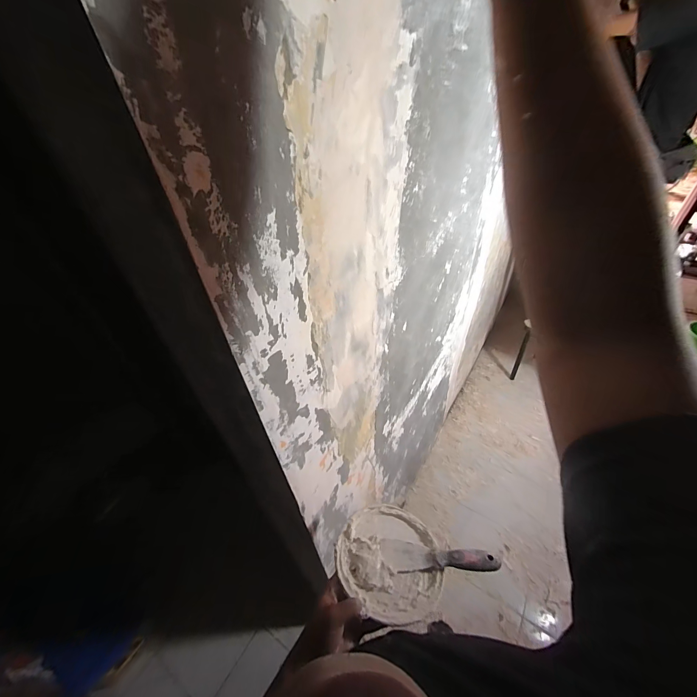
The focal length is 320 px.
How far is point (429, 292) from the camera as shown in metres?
0.796

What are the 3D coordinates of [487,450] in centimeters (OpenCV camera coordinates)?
(86.7, 63.6, 200.4)

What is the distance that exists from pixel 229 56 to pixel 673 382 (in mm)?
343

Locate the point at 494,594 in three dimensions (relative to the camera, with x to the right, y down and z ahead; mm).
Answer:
(639, 1077, 1400)

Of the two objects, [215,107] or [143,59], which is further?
[215,107]

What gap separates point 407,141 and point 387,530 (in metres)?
0.629

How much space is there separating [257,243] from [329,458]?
43.2cm

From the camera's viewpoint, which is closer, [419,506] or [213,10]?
[213,10]

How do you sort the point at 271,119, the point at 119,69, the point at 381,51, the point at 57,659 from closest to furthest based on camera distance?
the point at 119,69, the point at 271,119, the point at 381,51, the point at 57,659

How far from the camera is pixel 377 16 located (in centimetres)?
31.5

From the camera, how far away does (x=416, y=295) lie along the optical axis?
712mm

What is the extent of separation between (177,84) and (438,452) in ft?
6.662

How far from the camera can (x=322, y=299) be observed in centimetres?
39.9

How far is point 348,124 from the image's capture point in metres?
0.332

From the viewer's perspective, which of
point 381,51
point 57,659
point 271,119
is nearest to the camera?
point 271,119

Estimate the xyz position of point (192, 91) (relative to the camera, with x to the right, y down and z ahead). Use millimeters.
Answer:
(-95, -157, 196)

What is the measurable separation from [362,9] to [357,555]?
2.296 ft

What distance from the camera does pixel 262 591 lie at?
1478 millimetres

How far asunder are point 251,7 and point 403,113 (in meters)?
0.261

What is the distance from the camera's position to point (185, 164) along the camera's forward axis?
20.6cm

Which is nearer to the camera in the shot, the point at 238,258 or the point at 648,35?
the point at 238,258

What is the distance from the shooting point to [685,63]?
1184 mm

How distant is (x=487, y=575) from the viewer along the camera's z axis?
144.1cm
